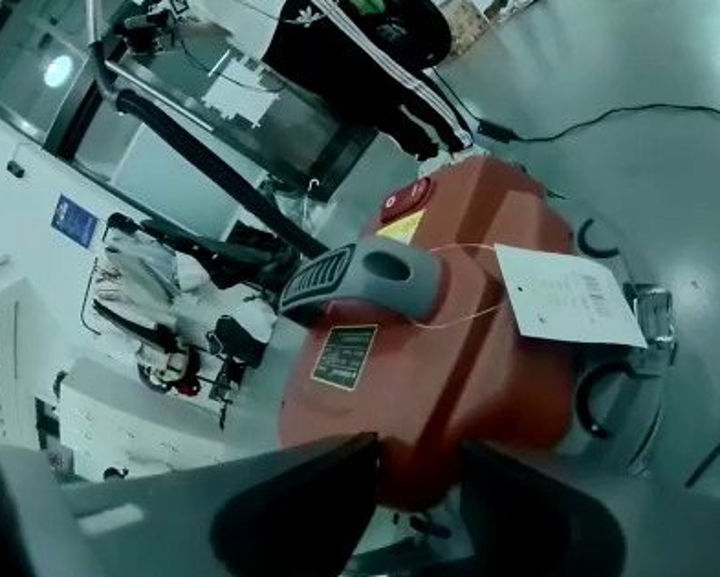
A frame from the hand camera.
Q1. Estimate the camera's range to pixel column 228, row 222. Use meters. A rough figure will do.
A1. That's 2.72 m.

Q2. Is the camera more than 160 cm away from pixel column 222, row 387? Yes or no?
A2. yes

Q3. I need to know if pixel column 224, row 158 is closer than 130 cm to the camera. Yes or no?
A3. no

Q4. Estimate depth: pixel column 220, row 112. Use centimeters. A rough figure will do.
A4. The camera is 229 cm from pixel column 220, row 112.

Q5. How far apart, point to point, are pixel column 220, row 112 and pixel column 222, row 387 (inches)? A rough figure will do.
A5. It comes to 101 in.

